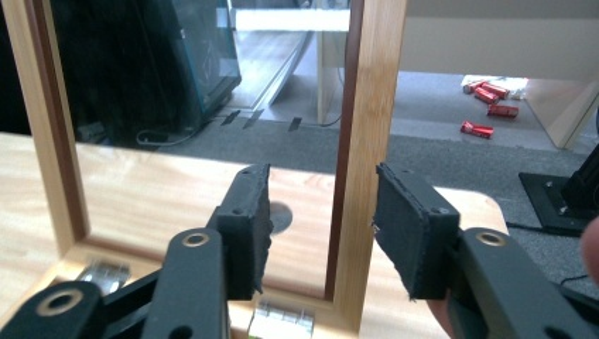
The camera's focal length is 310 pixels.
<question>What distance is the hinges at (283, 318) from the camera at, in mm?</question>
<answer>192 mm</answer>
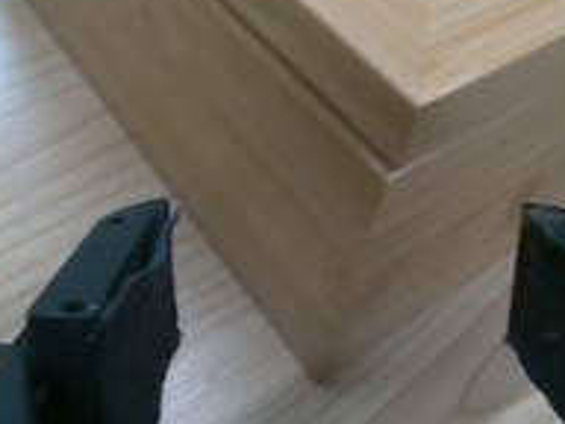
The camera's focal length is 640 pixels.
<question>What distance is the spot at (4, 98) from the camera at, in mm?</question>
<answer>192 mm</answer>
